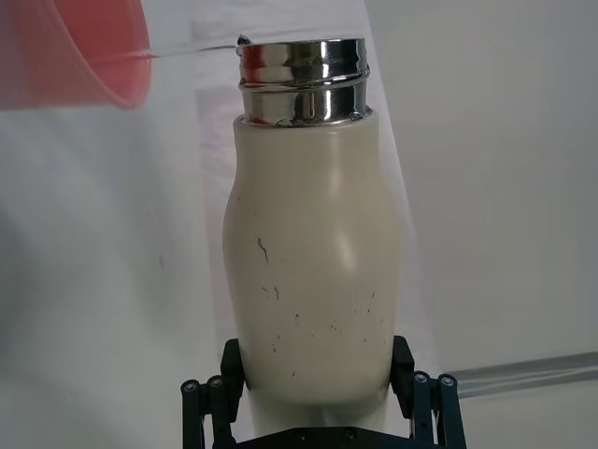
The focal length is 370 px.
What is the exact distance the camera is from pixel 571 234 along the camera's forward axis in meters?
0.756

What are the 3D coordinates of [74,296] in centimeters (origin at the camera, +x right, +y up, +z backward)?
(-12.8, -3.7, -20.5)

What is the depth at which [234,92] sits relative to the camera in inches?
24.36

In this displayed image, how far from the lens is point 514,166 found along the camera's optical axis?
75.9 cm

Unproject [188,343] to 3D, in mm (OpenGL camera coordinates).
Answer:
(-116, -115, -373)

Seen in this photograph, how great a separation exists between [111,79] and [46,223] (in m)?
0.104

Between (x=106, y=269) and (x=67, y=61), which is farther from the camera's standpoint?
(x=106, y=269)

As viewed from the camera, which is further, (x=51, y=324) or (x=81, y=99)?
(x=51, y=324)

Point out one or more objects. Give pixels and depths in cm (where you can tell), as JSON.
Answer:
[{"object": "cup lid", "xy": [75, 51], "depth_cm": 8.8}, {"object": "thermos", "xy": [314, 280]}]

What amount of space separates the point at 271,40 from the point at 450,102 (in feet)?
1.242

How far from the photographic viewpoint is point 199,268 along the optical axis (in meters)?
0.454

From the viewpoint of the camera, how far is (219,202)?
57.7 cm

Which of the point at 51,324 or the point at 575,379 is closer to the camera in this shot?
the point at 51,324

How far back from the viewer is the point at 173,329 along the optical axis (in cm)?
34.2

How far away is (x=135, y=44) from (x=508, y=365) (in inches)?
32.79

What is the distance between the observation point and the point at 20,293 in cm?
16.7

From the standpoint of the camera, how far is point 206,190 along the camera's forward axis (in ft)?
1.905

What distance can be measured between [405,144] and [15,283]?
0.723 m
